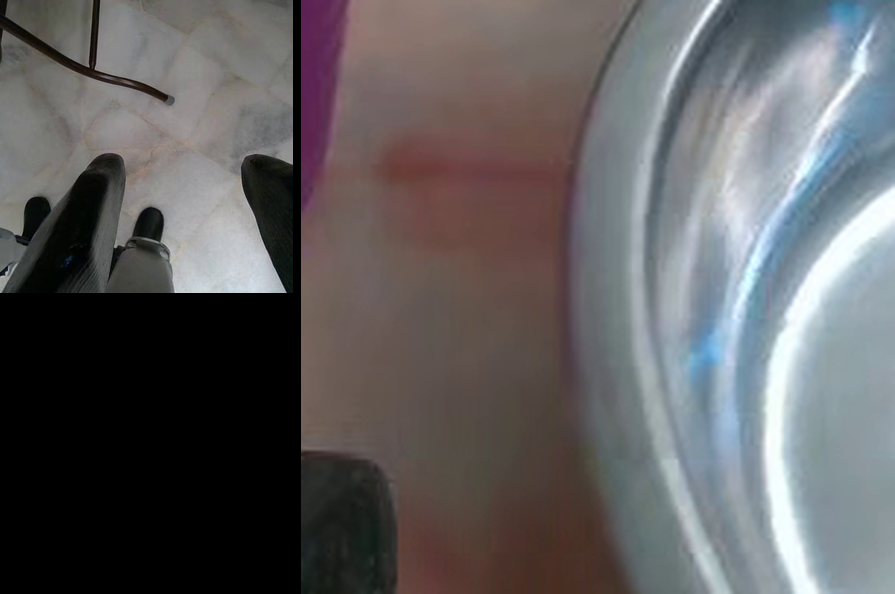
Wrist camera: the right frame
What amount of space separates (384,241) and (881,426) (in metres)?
0.072

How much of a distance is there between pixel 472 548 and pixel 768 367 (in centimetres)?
4.7

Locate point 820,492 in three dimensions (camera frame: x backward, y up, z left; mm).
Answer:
(-153, -26, -29)

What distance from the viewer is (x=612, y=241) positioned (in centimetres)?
11.5

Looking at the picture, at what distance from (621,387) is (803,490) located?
5.5 cm

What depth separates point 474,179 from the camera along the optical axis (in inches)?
6.81

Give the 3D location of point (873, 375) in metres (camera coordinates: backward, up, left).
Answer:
(-0.164, -0.011, -0.038)

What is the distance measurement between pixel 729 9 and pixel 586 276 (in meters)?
0.041

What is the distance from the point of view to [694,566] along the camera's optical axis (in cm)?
9.7

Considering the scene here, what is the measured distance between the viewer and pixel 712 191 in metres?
0.143

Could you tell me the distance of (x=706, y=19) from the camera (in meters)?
0.133

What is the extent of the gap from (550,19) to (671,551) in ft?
0.388

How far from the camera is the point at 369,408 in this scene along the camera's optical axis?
15.0 cm

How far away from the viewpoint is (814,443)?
0.156m

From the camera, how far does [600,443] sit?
4.07 inches

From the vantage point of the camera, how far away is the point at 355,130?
17.6cm

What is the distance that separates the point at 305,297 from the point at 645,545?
3.00 inches

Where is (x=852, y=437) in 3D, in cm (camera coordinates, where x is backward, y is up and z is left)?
(-15.8, -1.9, -3.4)
